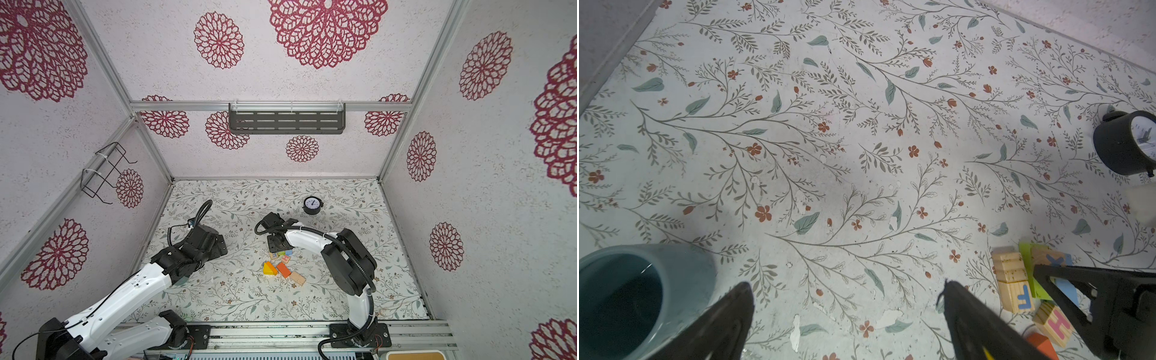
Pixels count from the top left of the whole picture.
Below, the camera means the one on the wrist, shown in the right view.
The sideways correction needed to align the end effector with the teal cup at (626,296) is 20.2 centimeters to the left.
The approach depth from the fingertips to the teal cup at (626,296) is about 6.0 centimeters.
